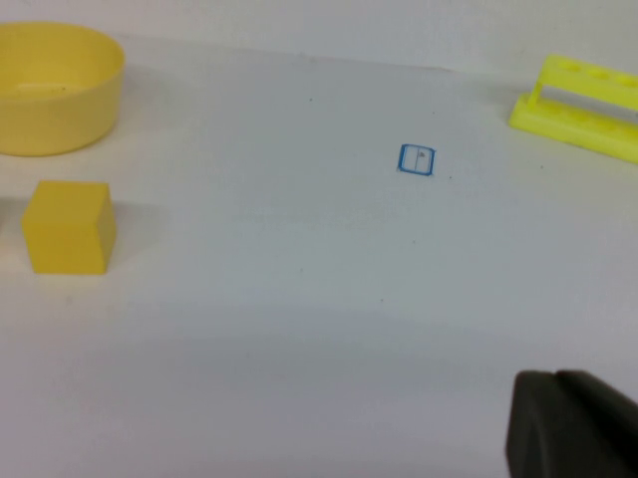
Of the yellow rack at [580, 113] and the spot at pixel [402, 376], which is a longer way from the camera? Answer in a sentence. Checking the yellow rack at [580, 113] against the spot at pixel [402, 376], the farther from the camera turns out to be the yellow rack at [580, 113].
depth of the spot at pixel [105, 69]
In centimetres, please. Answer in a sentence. Looking through the camera, the spot at pixel [105, 69] is about 44.7 centimetres away.
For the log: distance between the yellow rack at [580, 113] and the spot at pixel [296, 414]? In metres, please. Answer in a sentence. The distance separating the yellow rack at [580, 113] and the spot at pixel [296, 414] is roughly 0.364 metres.
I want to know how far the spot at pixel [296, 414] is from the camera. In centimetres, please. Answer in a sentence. The z-distance from the camera to the spot at pixel [296, 414] is 28.0 centimetres.
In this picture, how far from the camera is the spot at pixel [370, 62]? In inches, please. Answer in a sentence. The distance from the camera to the spot at pixel [370, 62] is 22.5 inches.
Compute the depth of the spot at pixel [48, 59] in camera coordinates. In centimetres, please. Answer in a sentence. The depth of the spot at pixel [48, 59] is 45.9 centimetres.
